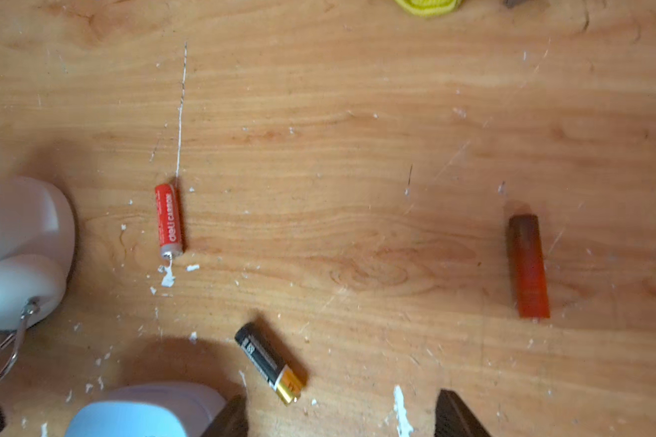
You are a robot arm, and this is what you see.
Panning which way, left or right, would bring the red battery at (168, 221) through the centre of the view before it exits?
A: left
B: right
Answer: A
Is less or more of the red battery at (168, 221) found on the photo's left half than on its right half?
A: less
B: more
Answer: B
